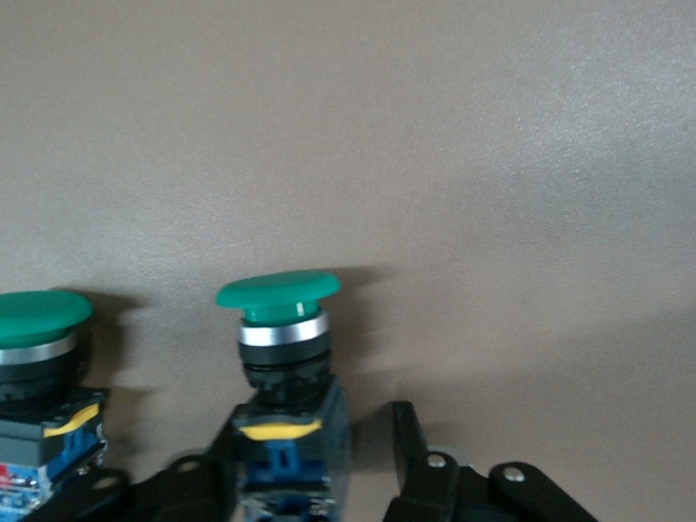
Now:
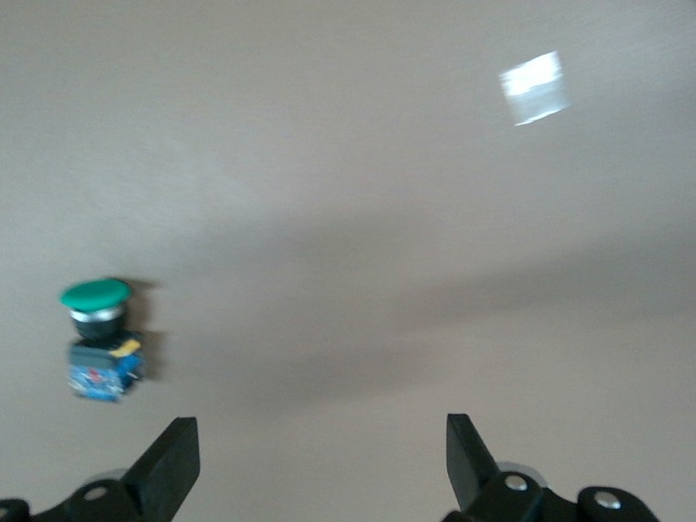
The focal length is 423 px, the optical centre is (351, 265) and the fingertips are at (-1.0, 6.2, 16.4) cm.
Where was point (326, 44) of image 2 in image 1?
out of view
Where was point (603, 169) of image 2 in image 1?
out of view
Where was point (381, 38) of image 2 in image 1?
out of view
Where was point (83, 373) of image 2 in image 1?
out of view
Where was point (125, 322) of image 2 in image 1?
[81, 372]
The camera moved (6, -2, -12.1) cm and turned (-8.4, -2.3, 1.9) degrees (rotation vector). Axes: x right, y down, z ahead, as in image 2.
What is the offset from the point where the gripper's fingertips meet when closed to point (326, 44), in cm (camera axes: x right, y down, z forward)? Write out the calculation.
Same point in image 1: out of view, so can't triangulate
Estimated depth ≈ 23.3 cm
Right of the camera = (x - centre x) · depth / focal length = (326 - 351) · 23.3 / 423 = -1.4 cm
Down from the camera = (y - centre y) · depth / focal length = (44 - 265) · 23.3 / 423 = -12.2 cm
Offset = (right, down, depth) - fingertips = (-1.4, -12.2, 23.3) - (-1.0, 6.2, 16.4) = (-0.4, -18.4, 6.9) cm
If I closed now, would that point be between the fingertips? no
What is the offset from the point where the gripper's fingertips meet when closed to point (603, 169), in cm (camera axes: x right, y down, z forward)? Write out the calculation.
Same point in image 1: out of view, so can't triangulate
Estimated depth ≈ 22.6 cm
Right of the camera ≈ 13.6 cm
Down from the camera ≈ -5.2 cm
Offset = (right, down, depth) - fingertips = (13.6, -5.2, 22.6) - (-1.0, 6.2, 16.4) = (14.6, -11.4, 6.2) cm
If I closed now, would that point be between the fingertips? no
